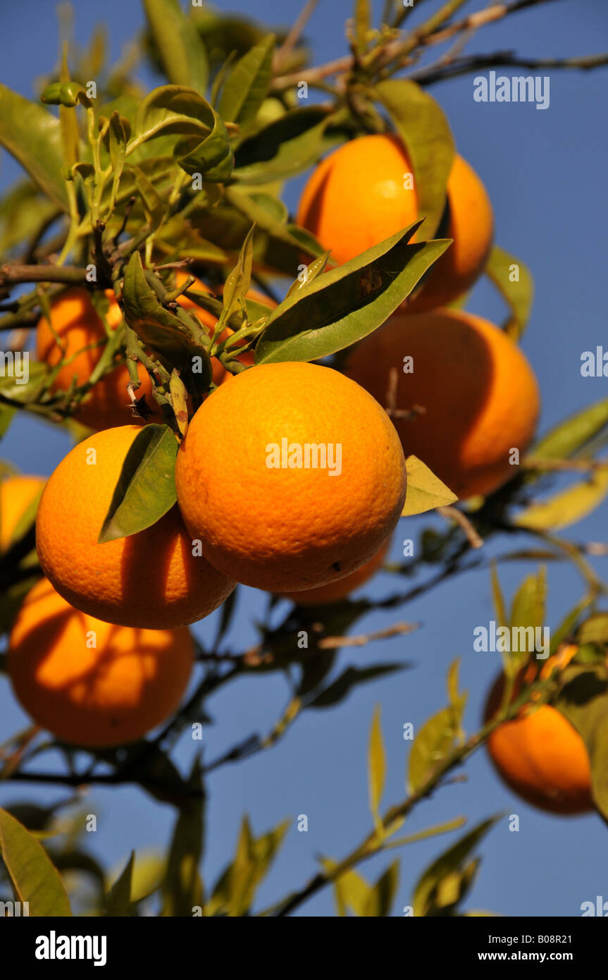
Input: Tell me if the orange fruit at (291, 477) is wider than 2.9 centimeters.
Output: Yes
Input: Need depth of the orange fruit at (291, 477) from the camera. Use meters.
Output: 0.425 meters or so.
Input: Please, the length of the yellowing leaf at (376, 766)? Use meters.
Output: It's 0.057 meters long.
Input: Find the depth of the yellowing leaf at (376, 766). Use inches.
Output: Close to 26.5 inches.
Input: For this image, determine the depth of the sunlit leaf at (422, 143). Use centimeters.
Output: 58.7 centimeters.
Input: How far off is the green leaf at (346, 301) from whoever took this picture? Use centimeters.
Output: 45.3 centimeters or so.
